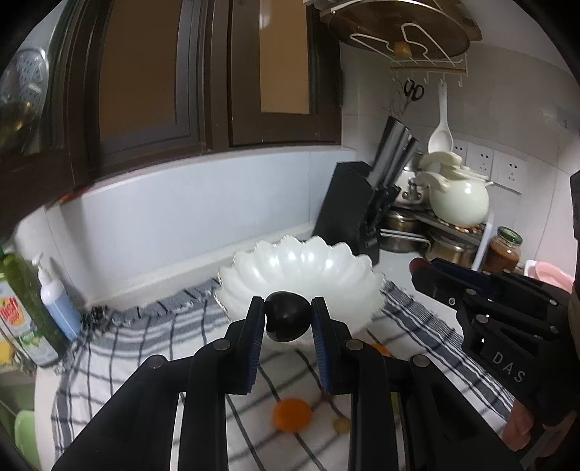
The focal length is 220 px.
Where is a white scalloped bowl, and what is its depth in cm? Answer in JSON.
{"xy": [308, 268], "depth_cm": 46.6}
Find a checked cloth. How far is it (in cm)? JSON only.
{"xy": [127, 348], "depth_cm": 28.3}
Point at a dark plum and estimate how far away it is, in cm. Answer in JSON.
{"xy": [287, 321], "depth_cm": 11.2}
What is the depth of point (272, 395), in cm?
24.3
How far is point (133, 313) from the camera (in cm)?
34.2
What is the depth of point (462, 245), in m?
0.399
